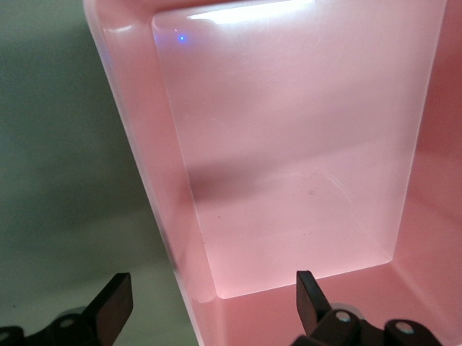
(1) Report the horizontal and vertical correction that brings the gripper in line with the pink tray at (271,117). Round it.
Solution: Right 4 centimetres, up 10 centimetres
(2) Tell me the distance from the camera to the pink tray. Round it.
Solution: Approx. 23 centimetres
